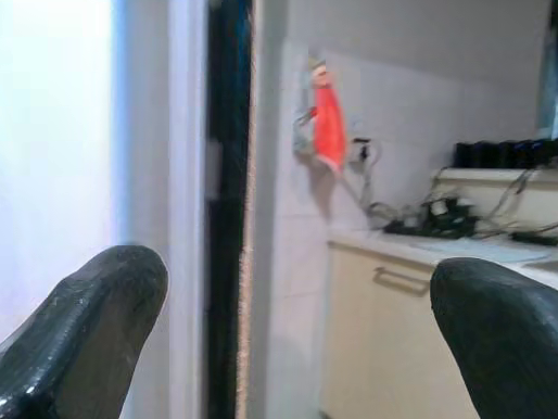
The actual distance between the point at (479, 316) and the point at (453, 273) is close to 14 mm.
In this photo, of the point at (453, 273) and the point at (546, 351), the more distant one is the point at (453, 273).
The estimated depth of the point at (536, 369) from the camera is 67 mm.
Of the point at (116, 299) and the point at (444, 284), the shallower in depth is the point at (116, 299).
